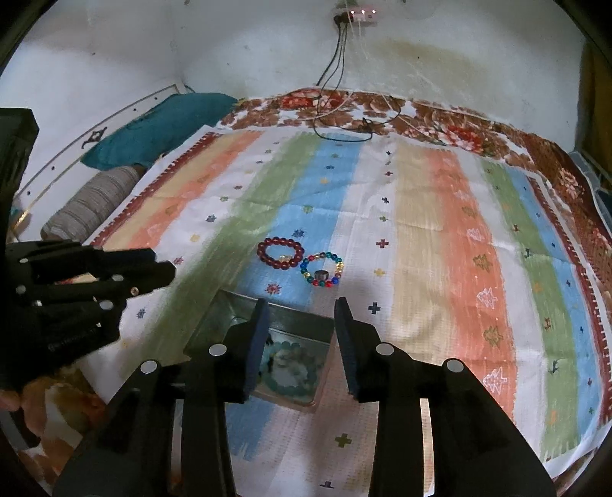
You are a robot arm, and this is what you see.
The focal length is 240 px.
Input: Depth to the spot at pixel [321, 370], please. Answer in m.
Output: Somewhere near 0.239 m.
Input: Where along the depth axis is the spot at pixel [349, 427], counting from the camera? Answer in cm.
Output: The camera is 19.0 cm from the spot at pixel [349, 427].
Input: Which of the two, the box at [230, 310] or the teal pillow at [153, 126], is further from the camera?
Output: The teal pillow is the farther one.
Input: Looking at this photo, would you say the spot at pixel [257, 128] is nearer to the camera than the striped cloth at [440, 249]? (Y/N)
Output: N.
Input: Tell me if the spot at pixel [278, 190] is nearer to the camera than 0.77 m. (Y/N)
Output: Y.
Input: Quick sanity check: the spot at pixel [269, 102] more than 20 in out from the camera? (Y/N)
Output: Y.
